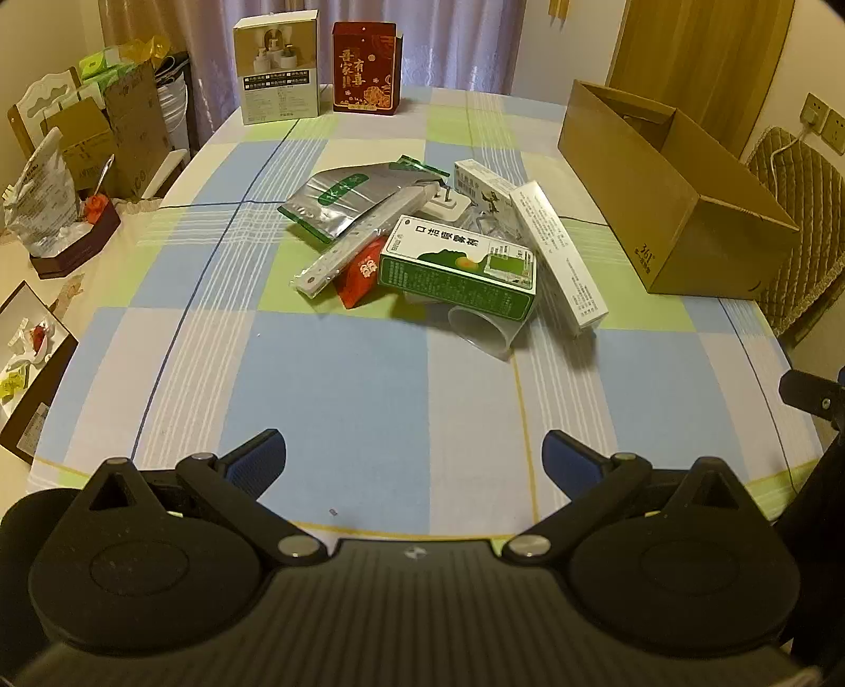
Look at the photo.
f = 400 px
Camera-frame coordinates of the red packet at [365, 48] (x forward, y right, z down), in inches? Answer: (19.4, -3.1, -17.8)
